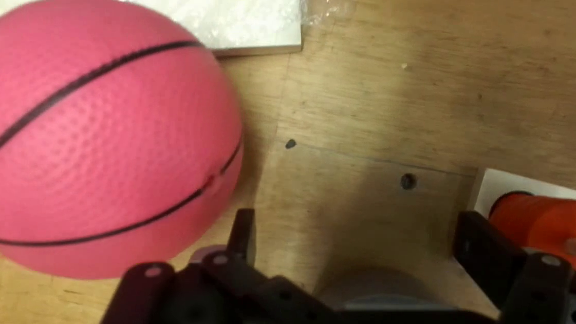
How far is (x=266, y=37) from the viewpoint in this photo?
20.4 centimetres

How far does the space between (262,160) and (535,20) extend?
16.6cm

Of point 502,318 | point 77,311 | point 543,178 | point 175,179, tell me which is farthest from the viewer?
point 77,311

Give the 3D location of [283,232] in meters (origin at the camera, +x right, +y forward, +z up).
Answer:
(-0.002, 0.218, -0.041)

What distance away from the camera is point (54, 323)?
0.235m

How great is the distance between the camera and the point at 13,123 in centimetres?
11.4

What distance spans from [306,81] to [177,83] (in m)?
0.100

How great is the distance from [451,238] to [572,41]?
4.80 inches

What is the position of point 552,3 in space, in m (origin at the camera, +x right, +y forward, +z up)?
(0.141, 0.204, 0.085)

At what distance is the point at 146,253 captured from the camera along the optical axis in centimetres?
14.4

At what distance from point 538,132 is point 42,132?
22.7cm

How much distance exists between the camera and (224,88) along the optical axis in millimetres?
158

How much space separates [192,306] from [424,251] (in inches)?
5.63

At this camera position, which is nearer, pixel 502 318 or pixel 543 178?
pixel 502 318

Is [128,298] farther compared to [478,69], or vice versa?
[478,69]

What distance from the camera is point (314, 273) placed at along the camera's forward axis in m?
0.216

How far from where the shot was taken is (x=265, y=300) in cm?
8.8

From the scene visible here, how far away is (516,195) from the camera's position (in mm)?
189

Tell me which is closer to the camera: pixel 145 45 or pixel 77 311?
pixel 145 45

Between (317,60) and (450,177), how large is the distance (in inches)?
3.91

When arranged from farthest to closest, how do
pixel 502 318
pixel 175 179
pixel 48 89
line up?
pixel 175 179 > pixel 48 89 > pixel 502 318

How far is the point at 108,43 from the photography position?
12.5 centimetres

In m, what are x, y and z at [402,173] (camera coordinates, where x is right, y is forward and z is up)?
(0.064, 0.211, -0.007)
